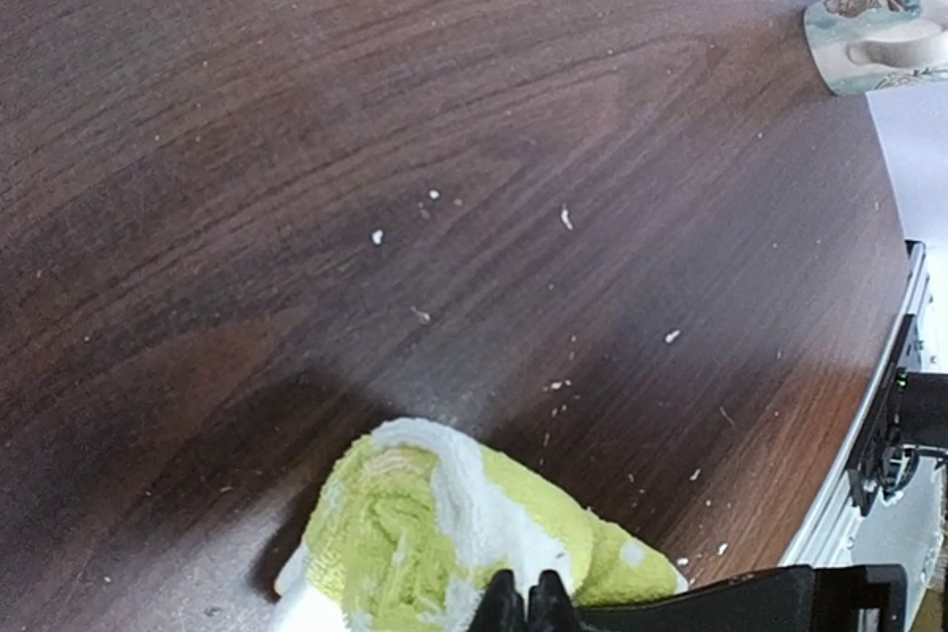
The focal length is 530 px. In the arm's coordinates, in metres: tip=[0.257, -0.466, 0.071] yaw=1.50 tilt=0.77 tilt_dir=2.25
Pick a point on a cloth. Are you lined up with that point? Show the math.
Cloth: at (423, 510)
Where the gripper would land if lowered straight down: (402, 513)
Gap right in the picture ≈ -0.011 m, ignoring height (the point only appears right of the landing spot because of the viewpoint)
Gap up in the picture ≈ 0.013 m
Picture right, in the arm's axes = (cos(yaw), sin(yaw)) = (cos(1.50), sin(1.50)) = (0.071, 0.997)
Picture up, in the arm's axes = (-sin(yaw), cos(yaw)) = (-0.997, 0.071)
Move = gap right * picture right + gap up * picture up = -0.011 * (0.071, 0.997) + 0.013 * (-0.997, 0.071) = (-0.014, -0.010) m
Goal = tip + move = (0.257, -0.466) + (-0.014, -0.010) = (0.243, -0.476) m
Length of the move = sqrt((-0.014)^2 + (-0.010)^2) = 0.017 m
Lined up (within 0.02 m)? 0.017 < 0.02, so yes
